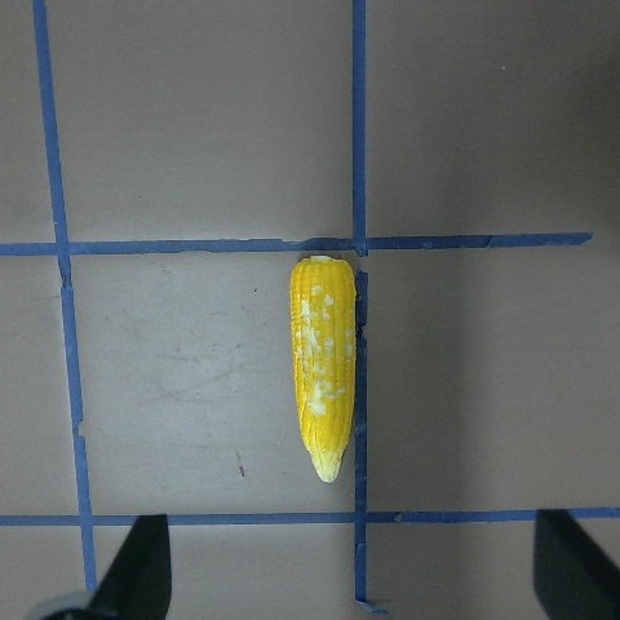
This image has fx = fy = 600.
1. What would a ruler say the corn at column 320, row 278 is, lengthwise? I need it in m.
At its longest, the corn at column 320, row 278 measures roughly 0.177 m.
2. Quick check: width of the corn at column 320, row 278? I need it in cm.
Measured across, the corn at column 320, row 278 comes to 4.6 cm.
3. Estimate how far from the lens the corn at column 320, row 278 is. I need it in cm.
The corn at column 320, row 278 lies at roughly 43.2 cm from the camera.
